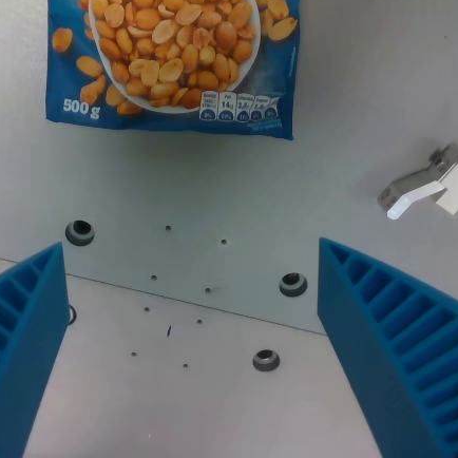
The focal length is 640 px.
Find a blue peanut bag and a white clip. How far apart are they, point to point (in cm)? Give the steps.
Blue peanut bag: pixel (174, 36), depth ≈ 32.9 cm
White clip: pixel (432, 186), depth ≈ 37.7 cm
Gap in the image plane ≈ 16.7 cm
Depth gap = 37.7 - 32.9 = 4.8 cm
Straight-line distance = sqrt(gap in the image plane^2 + depth gap^2) = sqrt(16.7^2 + 4.8^2) = 17.4 cm
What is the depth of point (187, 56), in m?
0.334
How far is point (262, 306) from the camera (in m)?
0.434
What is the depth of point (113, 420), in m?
0.473
